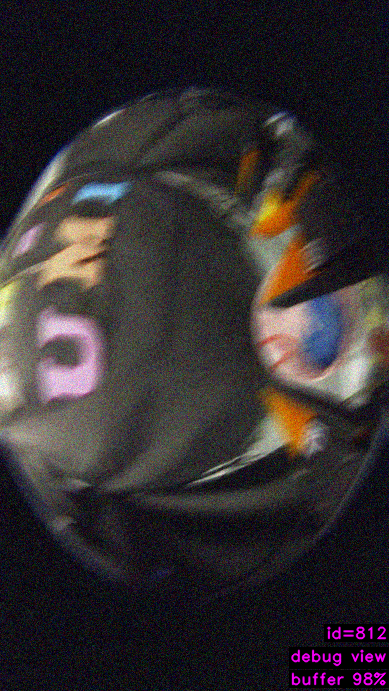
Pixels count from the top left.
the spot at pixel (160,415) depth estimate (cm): 52.3
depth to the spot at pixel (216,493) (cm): 44.6
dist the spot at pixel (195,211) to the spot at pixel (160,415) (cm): 95.9
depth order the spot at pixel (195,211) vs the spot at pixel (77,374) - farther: spot at pixel (195,211)
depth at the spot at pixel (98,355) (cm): 44.7
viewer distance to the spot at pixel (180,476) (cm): 51.3
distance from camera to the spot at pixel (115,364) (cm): 47.3
